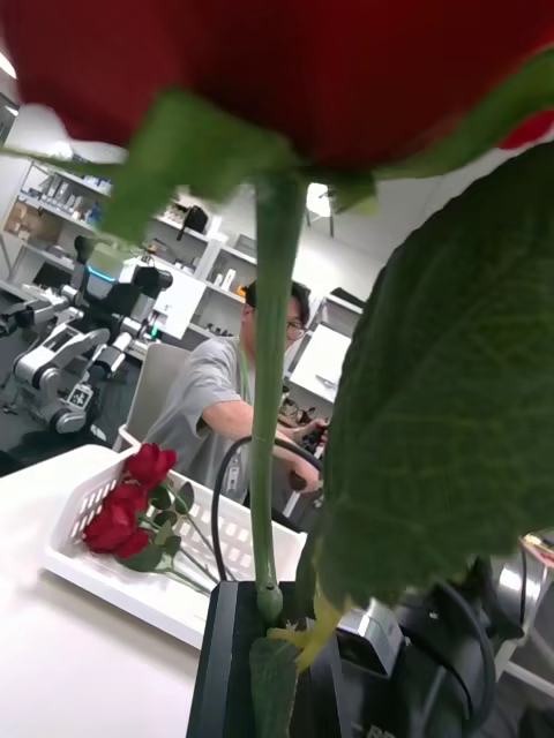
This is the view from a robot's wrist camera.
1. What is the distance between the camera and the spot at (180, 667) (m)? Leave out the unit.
0.55
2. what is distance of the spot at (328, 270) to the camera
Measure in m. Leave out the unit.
4.85
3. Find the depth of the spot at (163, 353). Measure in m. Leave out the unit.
1.60
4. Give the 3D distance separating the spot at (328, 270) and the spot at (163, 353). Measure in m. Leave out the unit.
3.54
